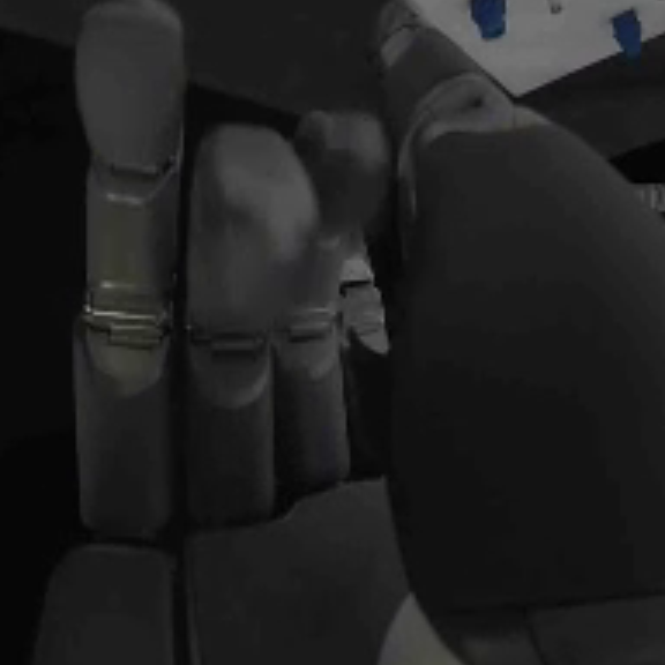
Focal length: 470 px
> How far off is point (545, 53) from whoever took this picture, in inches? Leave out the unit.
12
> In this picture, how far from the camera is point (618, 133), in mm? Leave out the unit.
495
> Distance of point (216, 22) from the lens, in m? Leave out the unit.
0.23
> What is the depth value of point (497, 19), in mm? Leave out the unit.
222
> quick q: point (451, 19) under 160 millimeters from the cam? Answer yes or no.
no
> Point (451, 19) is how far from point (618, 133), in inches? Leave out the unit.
15
